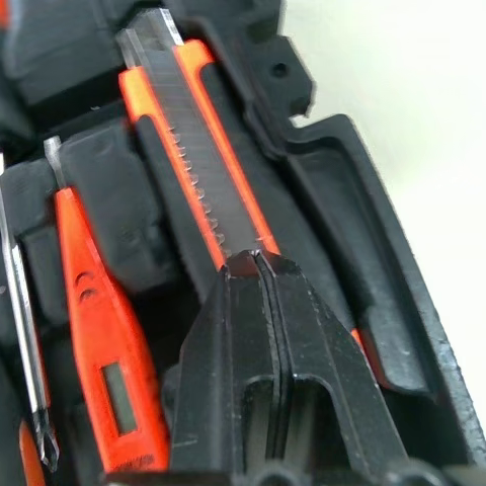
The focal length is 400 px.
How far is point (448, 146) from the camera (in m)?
0.12
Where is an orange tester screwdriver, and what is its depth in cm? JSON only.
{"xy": [108, 341], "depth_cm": 9.9}
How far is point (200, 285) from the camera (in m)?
0.10
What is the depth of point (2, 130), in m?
0.12
